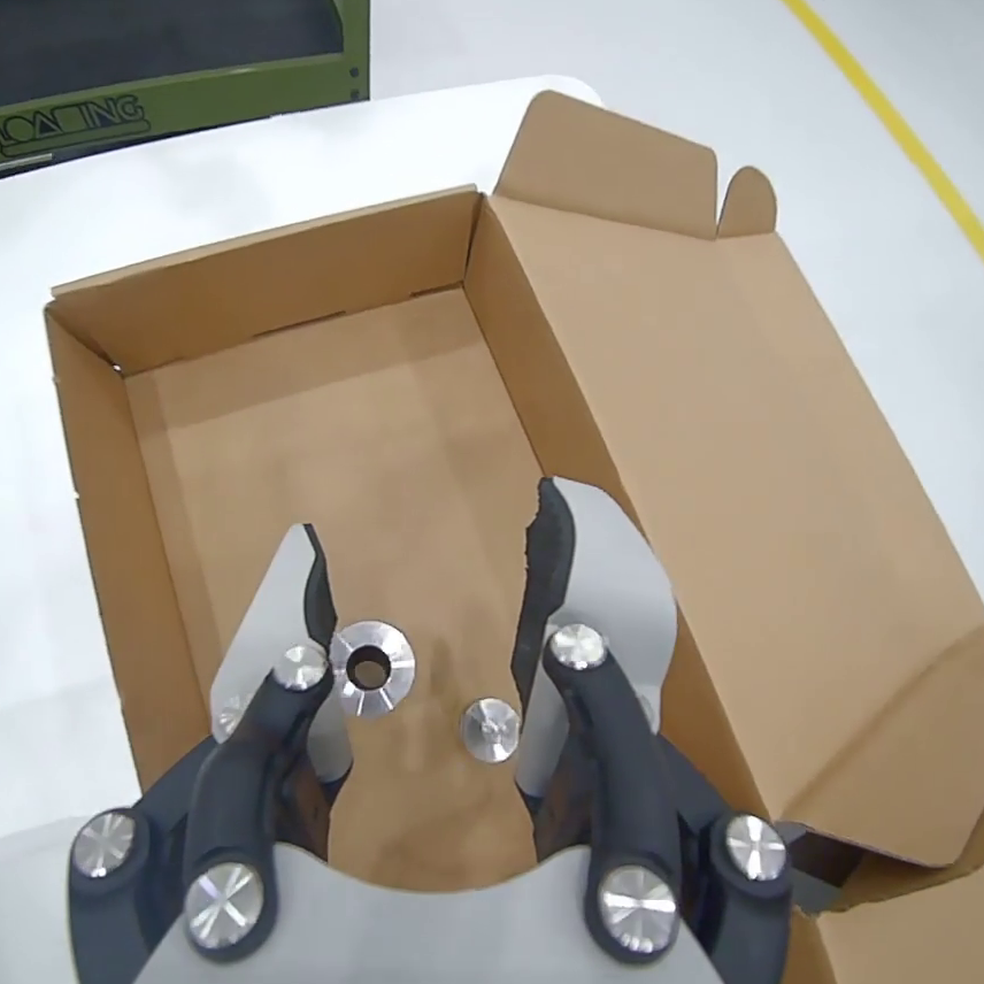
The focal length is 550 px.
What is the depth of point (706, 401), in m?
0.28
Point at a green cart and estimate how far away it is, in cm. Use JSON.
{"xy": [48, 27], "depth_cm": 61.3}
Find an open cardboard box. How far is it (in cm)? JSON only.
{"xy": [269, 405], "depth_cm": 30.6}
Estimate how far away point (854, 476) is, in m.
0.33
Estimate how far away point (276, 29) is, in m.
0.64
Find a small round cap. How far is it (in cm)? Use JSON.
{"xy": [491, 728], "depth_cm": 26.1}
